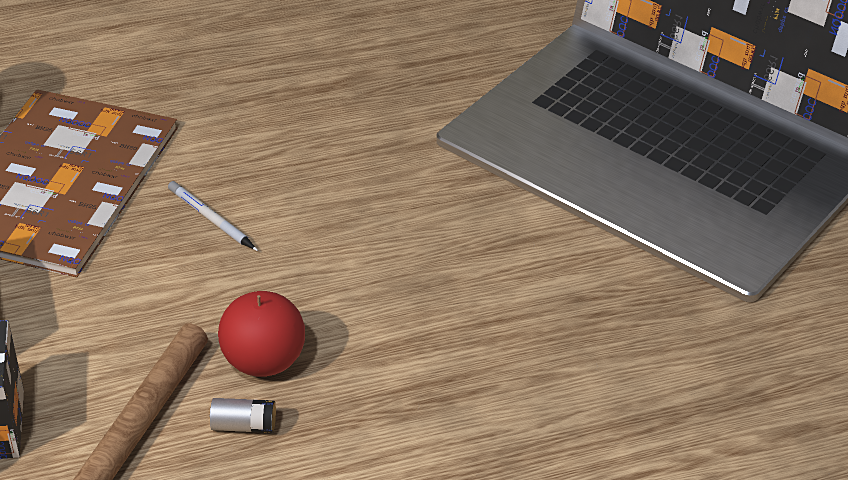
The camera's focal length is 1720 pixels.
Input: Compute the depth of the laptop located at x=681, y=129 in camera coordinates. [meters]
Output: 1.66
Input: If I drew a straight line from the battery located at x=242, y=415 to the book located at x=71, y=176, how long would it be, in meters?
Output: 0.36
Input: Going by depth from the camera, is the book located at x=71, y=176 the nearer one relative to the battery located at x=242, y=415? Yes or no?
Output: No
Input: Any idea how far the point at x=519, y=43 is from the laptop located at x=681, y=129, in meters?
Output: 0.22
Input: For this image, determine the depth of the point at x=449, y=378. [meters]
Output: 1.44
